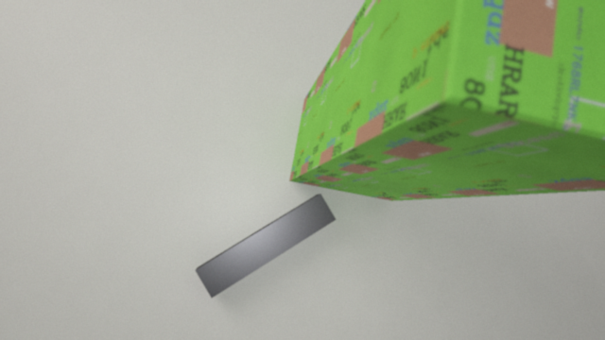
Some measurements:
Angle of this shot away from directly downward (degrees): 11
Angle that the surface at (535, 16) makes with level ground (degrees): 0
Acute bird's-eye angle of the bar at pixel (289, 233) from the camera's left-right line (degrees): 31
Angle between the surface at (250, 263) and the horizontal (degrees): 0
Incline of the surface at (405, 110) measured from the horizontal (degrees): 90
